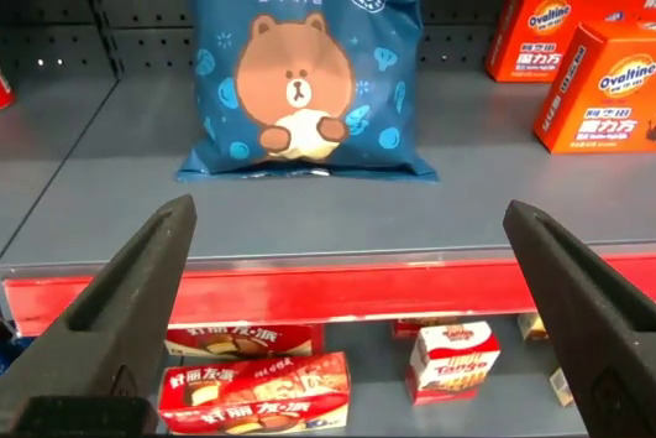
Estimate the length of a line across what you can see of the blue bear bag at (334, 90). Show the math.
Actual size ~ 16.8 cm
Edges: (195, 90), (414, 90)
Size in the image = 414 - 195 = 219 px
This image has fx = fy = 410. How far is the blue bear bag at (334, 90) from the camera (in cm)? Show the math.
Distance from the camera = focal length * actual size / size in the image = 410 * 16.8 / 219 = 31.5 cm
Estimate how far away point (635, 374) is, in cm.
7.2
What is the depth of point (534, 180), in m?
0.335
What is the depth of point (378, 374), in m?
0.639
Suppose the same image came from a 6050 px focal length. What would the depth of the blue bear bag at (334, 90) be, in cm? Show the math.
Distance from the camera = focal length * actual size / size in the image = 6050 * 16.8 / 219 = 464.1 cm
